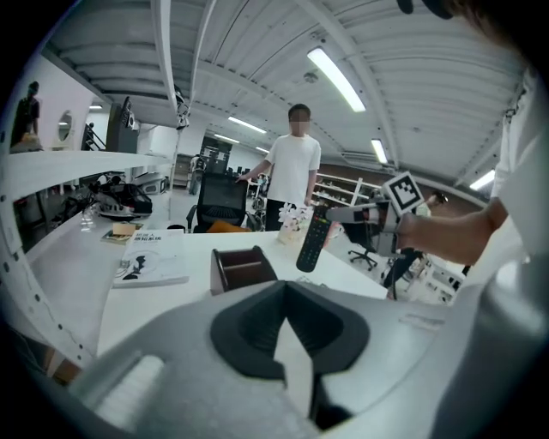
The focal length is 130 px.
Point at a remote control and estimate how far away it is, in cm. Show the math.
Location: (313, 240)
Opposite edges: (305, 235), (325, 242)
Size in pixels = √((325 − 305)² + (242 − 235)²) = 21 px
Actual size ≈ 4.5 cm
Depth = focal length × actual size / size in pixels = 130 × 4.5 / 21 = 27.9 cm
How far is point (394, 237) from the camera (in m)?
0.200
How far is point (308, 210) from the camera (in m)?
0.590
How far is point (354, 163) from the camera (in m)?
4.133
